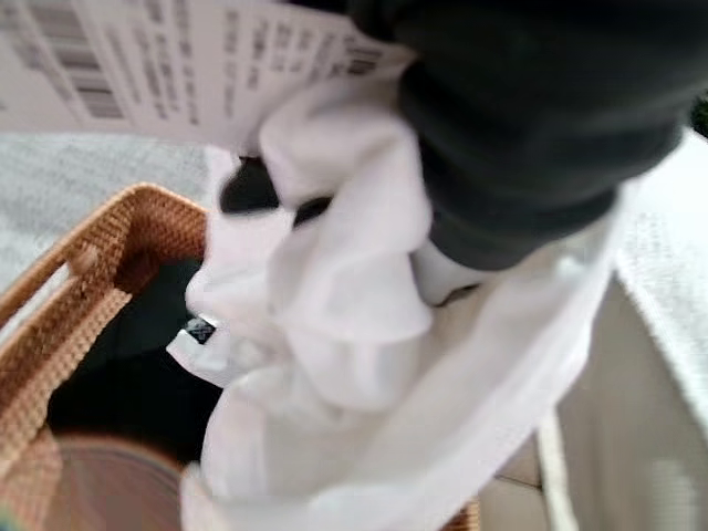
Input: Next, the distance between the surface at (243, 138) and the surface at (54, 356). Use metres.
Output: Approx. 0.367 m.
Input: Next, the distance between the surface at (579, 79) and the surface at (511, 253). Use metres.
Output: Approx. 0.049 m.
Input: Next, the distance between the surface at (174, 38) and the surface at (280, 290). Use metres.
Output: Approx. 0.067 m.
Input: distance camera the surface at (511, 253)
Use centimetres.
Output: Approx. 9.9 cm.
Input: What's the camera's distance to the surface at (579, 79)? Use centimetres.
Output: Approx. 5.8 cm.
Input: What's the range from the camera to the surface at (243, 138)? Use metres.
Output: Approx. 0.108 m.
